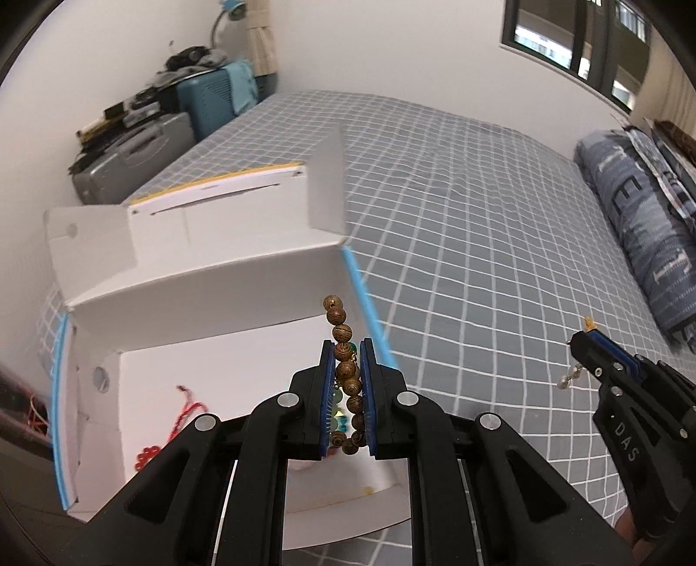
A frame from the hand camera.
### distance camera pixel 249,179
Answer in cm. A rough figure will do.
Approximately 40 centimetres.

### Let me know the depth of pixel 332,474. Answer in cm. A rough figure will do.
That's 22 centimetres.

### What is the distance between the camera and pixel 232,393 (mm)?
Around 263 millimetres.

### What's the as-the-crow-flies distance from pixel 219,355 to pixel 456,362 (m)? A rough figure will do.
They're about 0.29 metres apart.

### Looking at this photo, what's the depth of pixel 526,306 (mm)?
I'd estimate 360 millimetres.

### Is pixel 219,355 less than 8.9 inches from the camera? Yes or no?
No

